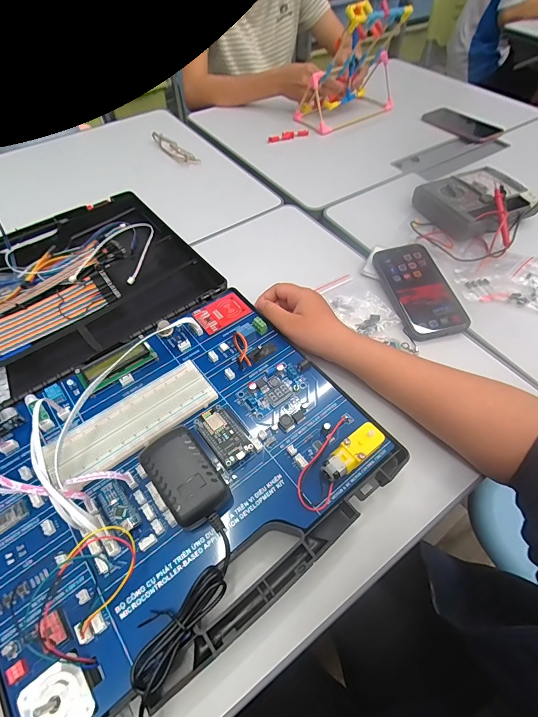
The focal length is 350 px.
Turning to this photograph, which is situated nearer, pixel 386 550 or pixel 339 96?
pixel 386 550

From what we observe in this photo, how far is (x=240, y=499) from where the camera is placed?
309 millimetres

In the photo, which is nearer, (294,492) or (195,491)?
(195,491)

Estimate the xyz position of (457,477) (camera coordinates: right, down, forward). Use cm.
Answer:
(18.8, 12.0, 35.7)

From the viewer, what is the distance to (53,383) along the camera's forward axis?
14.23 inches

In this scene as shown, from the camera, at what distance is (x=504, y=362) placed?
43.4 centimetres

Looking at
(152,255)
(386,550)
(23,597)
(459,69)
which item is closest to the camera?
(23,597)

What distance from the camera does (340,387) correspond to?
37.5 centimetres

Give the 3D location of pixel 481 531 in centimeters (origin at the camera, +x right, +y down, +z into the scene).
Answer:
(34.5, 28.2, 57.7)

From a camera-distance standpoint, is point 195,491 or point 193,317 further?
point 193,317

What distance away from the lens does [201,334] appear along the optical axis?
41.1cm

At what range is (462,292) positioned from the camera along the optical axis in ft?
1.654

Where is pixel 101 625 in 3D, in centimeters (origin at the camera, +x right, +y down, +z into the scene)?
(-12.5, 19.9, 25.4)

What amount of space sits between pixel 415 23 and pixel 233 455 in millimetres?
2401

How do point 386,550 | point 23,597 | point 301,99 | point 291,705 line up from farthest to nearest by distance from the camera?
point 301,99
point 291,705
point 386,550
point 23,597

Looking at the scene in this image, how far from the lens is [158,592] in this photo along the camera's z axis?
26.9 centimetres

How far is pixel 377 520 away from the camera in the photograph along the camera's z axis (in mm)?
333

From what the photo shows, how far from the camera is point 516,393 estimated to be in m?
0.334

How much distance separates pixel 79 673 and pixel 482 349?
1.662ft

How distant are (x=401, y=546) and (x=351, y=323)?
26.2 cm

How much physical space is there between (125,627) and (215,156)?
73.7 centimetres

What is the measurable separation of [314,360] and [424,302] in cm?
19.0

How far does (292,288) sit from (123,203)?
35.2 centimetres
